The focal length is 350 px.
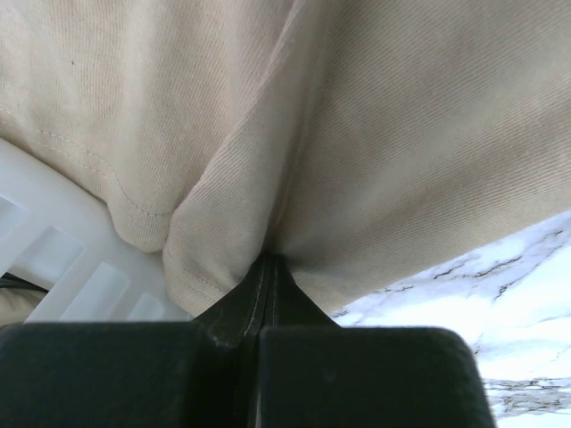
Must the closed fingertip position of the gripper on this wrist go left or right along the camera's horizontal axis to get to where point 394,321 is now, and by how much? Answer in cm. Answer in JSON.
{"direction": "right", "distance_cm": 5.5}

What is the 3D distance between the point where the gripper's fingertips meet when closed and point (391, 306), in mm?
55

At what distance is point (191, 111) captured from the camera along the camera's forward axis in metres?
0.100

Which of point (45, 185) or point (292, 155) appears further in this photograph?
point (45, 185)

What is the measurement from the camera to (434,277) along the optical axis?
129 millimetres

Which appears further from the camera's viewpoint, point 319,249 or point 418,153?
point 319,249

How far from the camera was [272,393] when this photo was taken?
29 mm

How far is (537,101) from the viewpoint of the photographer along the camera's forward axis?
0.076 metres

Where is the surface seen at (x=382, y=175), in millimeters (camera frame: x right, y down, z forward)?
(27, -12, 98)

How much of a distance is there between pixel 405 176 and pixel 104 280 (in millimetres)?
112

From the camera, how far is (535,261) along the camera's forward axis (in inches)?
4.28

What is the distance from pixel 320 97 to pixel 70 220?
0.102 metres

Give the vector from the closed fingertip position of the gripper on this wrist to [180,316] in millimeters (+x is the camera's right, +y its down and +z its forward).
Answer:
(-40, 24, 2)

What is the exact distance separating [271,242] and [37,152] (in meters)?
0.095

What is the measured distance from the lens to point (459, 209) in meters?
0.098

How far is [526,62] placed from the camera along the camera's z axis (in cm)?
7.1

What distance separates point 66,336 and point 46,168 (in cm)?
12.5

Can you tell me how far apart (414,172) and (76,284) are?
119mm

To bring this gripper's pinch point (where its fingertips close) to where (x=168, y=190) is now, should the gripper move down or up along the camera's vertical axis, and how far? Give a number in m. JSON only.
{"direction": "up", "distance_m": 0.028}

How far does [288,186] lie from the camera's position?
11.1cm

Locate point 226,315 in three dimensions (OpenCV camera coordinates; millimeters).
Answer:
(-15, 23, 83)

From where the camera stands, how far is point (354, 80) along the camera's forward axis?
83 millimetres

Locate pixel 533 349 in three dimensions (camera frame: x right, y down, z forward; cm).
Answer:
(10.2, 5.5, 14.4)

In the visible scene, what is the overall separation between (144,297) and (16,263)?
0.063m

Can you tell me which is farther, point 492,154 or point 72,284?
point 72,284
